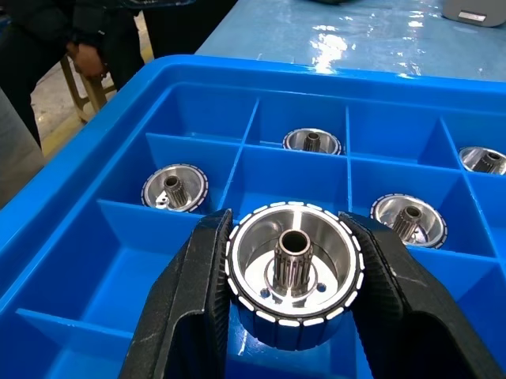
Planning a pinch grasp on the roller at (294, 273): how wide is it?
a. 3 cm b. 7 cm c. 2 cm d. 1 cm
a. 3 cm
